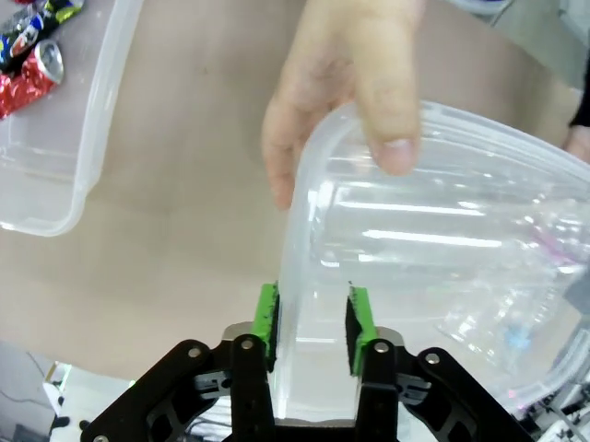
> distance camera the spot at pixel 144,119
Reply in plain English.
I'd say 12.0 inches.
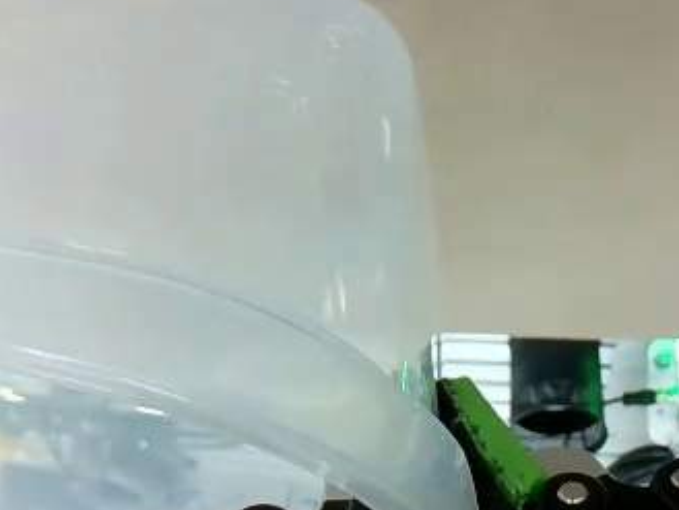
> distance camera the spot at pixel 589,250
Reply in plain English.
I'd say 14.0 inches.
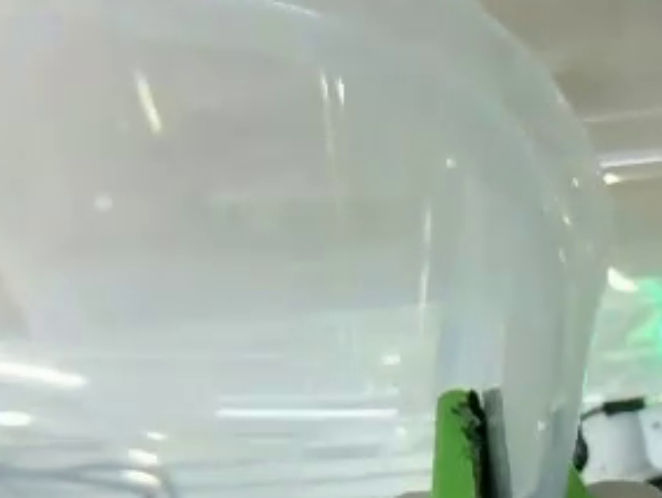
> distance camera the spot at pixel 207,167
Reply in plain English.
I'd say 12.6 inches.
